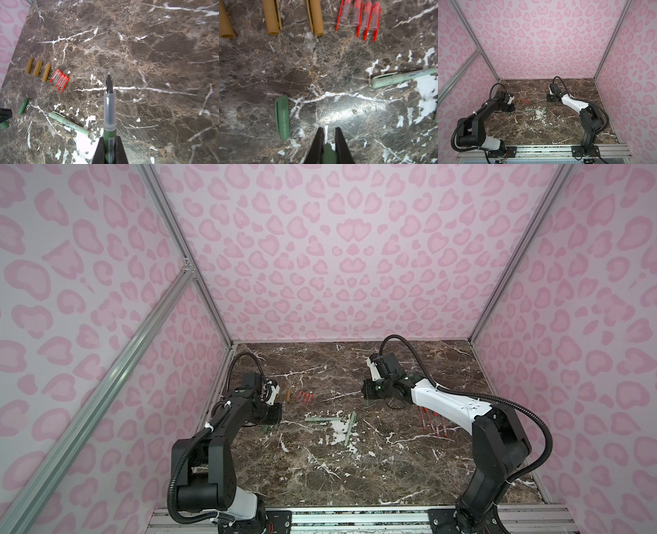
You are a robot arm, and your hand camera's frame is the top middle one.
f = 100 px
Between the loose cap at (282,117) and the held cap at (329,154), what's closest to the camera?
The held cap.
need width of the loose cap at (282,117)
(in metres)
0.019 m.
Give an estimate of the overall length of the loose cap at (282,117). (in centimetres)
5.8 cm.
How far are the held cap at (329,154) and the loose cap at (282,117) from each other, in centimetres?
8.9 cm.
